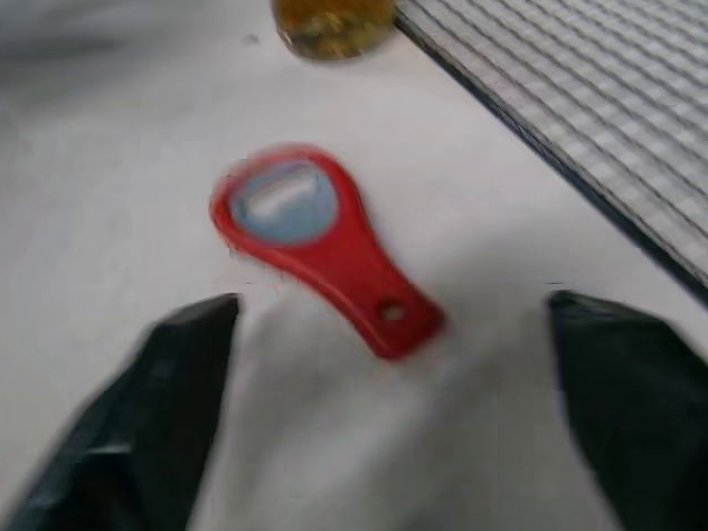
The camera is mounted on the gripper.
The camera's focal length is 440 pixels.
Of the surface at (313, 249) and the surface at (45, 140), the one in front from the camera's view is the surface at (313, 249).
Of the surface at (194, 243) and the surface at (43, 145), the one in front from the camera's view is the surface at (194, 243).
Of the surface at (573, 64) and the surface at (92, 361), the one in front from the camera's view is the surface at (92, 361).
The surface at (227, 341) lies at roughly 4 inches from the camera.
